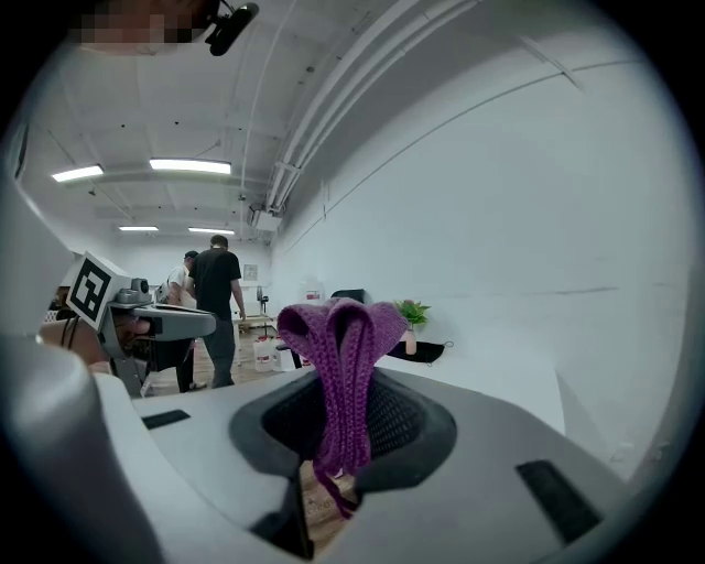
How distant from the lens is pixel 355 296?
1392 millimetres

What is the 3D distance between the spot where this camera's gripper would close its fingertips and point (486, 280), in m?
0.858

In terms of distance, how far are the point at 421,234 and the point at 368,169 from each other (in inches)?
35.34

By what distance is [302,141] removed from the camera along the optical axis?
5.404 feet

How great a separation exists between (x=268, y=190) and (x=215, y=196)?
4.846 feet

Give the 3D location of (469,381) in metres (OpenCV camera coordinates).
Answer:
(0.430, 0.363, 0.476)

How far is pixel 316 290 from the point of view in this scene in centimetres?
198.9

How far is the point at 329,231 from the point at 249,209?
246.8cm

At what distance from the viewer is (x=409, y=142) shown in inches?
39.09

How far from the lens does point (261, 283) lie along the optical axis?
4.969 metres

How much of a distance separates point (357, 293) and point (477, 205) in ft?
3.430

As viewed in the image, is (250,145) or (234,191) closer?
(250,145)

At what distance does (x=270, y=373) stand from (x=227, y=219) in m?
4.130

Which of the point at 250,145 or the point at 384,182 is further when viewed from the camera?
the point at 250,145

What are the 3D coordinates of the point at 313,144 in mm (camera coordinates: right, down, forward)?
(-427, -1545, 1545)

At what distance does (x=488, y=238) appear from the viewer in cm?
65.3

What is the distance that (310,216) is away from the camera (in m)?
2.486

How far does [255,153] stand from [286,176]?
0.980m

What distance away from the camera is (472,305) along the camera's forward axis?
72.0cm

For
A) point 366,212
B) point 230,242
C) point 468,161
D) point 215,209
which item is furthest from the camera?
point 230,242

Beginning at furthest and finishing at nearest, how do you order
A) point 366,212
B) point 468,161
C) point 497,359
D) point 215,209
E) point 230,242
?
1. point 230,242
2. point 215,209
3. point 366,212
4. point 468,161
5. point 497,359

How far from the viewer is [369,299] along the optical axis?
135.9 cm

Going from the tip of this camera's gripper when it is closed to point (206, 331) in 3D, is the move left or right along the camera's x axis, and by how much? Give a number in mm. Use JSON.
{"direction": "left", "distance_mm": 181}

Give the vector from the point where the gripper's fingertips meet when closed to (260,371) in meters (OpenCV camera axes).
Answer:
(-1.286, 1.232, 1.929)

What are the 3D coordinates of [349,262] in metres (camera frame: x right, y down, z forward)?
(-0.015, -0.184, 1.599)

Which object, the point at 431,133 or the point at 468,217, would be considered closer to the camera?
the point at 468,217

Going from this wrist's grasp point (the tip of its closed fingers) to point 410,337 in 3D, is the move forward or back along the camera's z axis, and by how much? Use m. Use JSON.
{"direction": "forward", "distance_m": 0.759}
